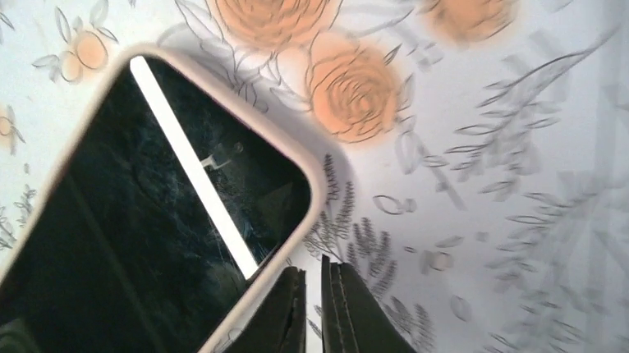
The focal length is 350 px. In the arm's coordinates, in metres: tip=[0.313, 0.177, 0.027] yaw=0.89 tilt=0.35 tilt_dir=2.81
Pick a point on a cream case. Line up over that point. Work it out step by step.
Cream case: at (257, 267)
Where the gripper would land: (328, 259)
Gap right in the picture ≈ -0.020 m
Gap up in the picture ≈ 0.002 m
Picture right, in the arm's axes = (cos(yaw), sin(yaw)) = (cos(0.89), sin(0.89)) = (0.629, 0.777)
Picture up, in the arm's axes = (-sin(yaw), cos(yaw)) = (-0.777, 0.629)
Move = gap right * picture right + gap up * picture up = -0.020 * (0.629, 0.777) + 0.002 * (-0.777, 0.629) = (-0.014, -0.014) m
New position = tip + move = (0.313, 0.177) + (-0.014, -0.014) = (0.299, 0.163) m
Length of the move = sqrt((-0.014)^2 + (-0.014)^2) = 0.01980 m
Lined up before the move (within 0.02 m)? 0.01980 < 0.02, so yes
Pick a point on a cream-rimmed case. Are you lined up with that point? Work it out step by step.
Cream-rimmed case: at (182, 63)
Where the gripper would land: (328, 259)
Gap right in the picture ≈ -0.040 m
Gap up in the picture ≈ 0.062 m
Picture right, in the arm's axes = (cos(yaw), sin(yaw)) = (cos(0.89), sin(0.89)) = (0.629, 0.777)
Picture up, in the arm's axes = (-sin(yaw), cos(yaw)) = (-0.777, 0.629)
Move = gap right * picture right + gap up * picture up = -0.040 * (0.629, 0.777) + 0.062 * (-0.777, 0.629) = (-0.073, 0.008) m
New position = tip + move = (0.313, 0.177) + (-0.073, 0.008) = (0.240, 0.185) m
Length of the move = sqrt((-0.073)^2 + 0.008^2) = 0.073 m
Lined up (within 0.02 m)? 0.073 >= 0.02, so no
